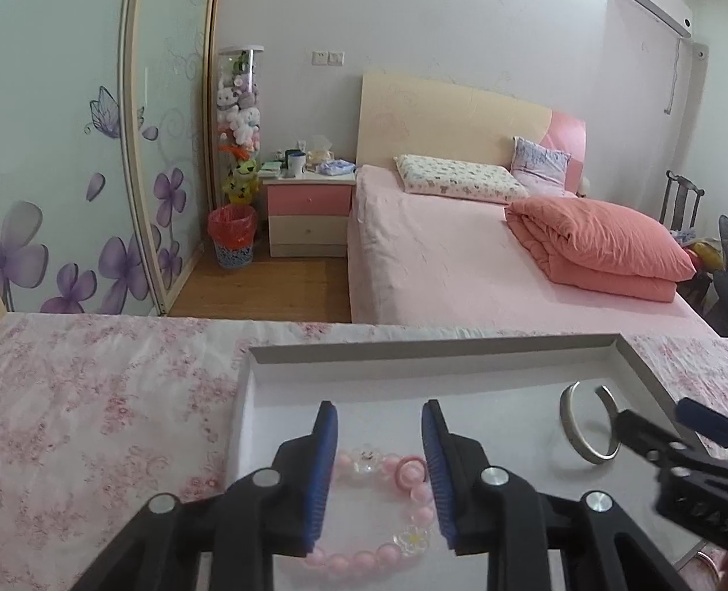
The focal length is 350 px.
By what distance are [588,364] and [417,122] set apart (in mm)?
1873

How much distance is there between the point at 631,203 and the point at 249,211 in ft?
9.270

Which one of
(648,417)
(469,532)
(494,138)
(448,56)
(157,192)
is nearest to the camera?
(469,532)

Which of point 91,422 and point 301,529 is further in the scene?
point 91,422

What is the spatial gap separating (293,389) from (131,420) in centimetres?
12.3

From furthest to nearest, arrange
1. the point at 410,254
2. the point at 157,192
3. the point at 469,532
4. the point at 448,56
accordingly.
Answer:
the point at 448,56 → the point at 157,192 → the point at 410,254 → the point at 469,532

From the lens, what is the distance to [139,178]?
1.110 metres

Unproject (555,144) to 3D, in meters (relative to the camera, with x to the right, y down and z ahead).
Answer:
(1.195, -0.996, 1.857)

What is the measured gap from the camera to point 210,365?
24.9cm

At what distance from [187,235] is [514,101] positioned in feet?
6.628

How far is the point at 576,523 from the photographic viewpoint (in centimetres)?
5.6

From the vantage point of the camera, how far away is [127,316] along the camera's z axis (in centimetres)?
28.8

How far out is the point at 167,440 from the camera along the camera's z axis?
0.618 feet

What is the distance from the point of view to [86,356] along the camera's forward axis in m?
0.238

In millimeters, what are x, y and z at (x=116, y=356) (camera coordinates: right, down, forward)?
(-213, 47, 244)

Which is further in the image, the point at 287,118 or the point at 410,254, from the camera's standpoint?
the point at 287,118

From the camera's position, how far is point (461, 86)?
171.8cm

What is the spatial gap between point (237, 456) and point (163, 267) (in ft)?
5.045

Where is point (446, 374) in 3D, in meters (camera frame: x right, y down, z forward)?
(0.061, 0.058, 0.250)

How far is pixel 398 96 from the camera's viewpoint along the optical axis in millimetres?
1736

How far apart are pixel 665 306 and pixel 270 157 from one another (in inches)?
84.07

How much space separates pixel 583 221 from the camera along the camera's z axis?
99.2 cm
